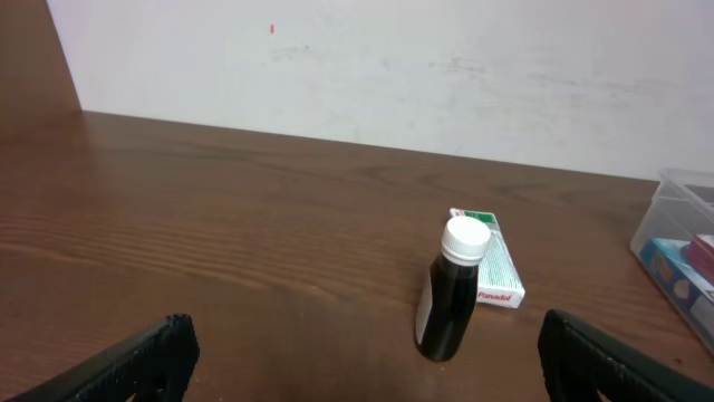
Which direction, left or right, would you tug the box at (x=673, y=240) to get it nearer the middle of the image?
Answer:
left
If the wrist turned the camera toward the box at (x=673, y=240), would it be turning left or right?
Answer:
right
